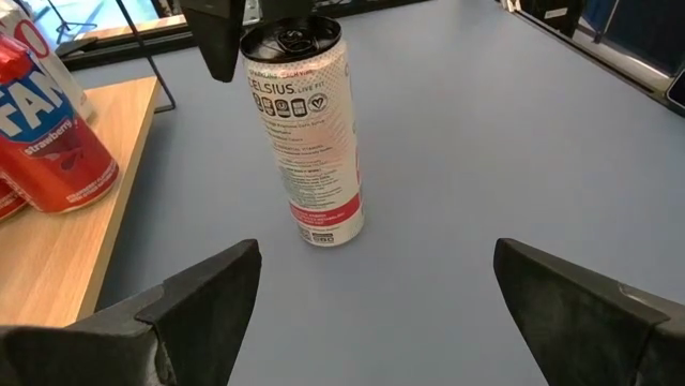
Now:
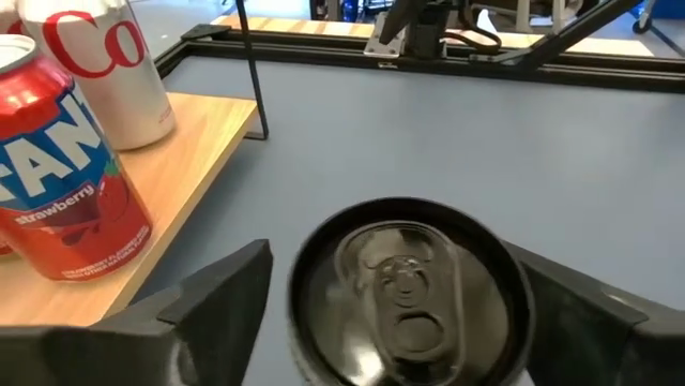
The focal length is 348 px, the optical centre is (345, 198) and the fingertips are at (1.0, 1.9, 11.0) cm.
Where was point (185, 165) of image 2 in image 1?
[118, 131]
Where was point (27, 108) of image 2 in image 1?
[13, 60]
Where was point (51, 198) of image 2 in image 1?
[46, 129]
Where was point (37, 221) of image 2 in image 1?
[41, 150]
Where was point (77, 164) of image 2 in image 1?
[55, 103]
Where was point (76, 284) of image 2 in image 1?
[78, 209]
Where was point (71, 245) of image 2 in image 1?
[68, 169]
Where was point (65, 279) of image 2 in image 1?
[69, 206]
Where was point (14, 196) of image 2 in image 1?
[21, 130]
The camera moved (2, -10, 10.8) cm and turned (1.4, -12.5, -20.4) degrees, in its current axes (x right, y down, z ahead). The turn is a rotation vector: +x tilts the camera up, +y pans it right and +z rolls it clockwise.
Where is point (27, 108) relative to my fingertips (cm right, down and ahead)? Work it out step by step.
In image 1: (13, 60)
Lens distortion: small
Corrected for the turn = (13, 60) rotated by (-1.4, 12.5, 20.4) degrees = (189, 10)
Disparity in x = 189 − 27 = 162 px
Pixels from centre = 189 − 345 = -156 px
Depth = (focal length × move right − pixels from centre × move ahead) ÷ disparity = (348 × 2 − (-156) × 10.8) ÷ 162 = (696 − (-1684.8)) ÷ 162 = 2380.8 ÷ 162 = 14.7 cm
Right of the camera ≈ -13.6 cm
Down from the camera ≈ -3.8 cm
Offset = (right, down, depth) − fingertips = (-13.6, -3.8, 14.7) − (1.0, 1.9, 11.0) = (-14.6, -5.7, 3.7) cm
Would closing now pinch that exact spot? no
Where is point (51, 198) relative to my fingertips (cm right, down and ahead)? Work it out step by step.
In image 1: (46, 129)
Lens distortion: small
Corrected for the turn = (46, 129) rotated by (-1.4, 12.5, 20.4) degrees = (192, 72)
Disparity in x = 192 − 51 = 141 px
Pixels from centre = 192 − 345 = -153 px
Depth = (focal length × move right − pixels from centre × move ahead) ÷ disparity = (348 × 2 − (-153) × 10.8) ÷ 141 = (696 − (-1652.4)) ÷ 141 = 2348.4 ÷ 141 = 16.7 cm
Right of the camera ≈ -14.3 cm
Down from the camera ≈ 0.0 cm
Offset = (right, down, depth) − fingertips = (-14.3, 0.0, 16.7) − (1.0, 1.9, 11.0) = (-15.3, -1.9, 5.7) cm
Would closing now pinch that exact spot? no
